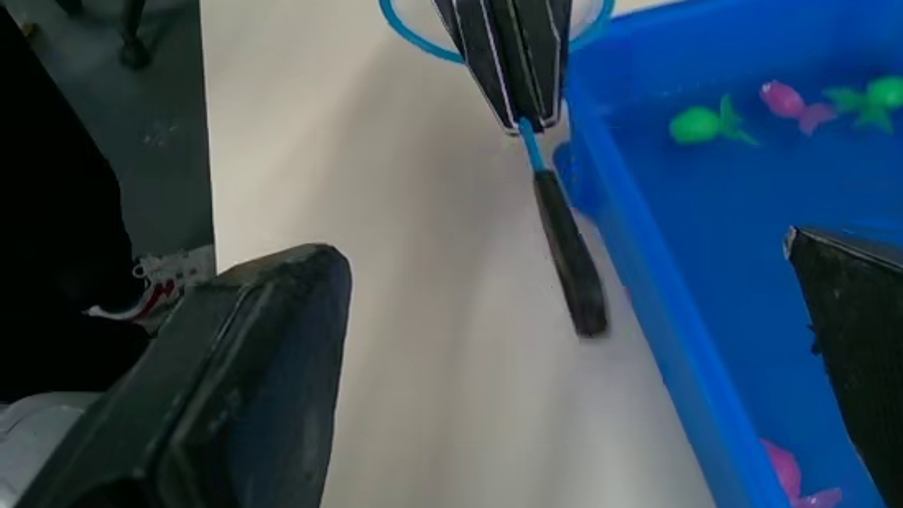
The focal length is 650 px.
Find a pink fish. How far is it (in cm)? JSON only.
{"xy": [780, 96], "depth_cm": 31.6}
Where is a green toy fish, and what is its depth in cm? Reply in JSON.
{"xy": [699, 124], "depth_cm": 30.8}
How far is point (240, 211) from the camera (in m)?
0.34
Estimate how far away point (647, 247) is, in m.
0.21
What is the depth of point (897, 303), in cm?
7.2
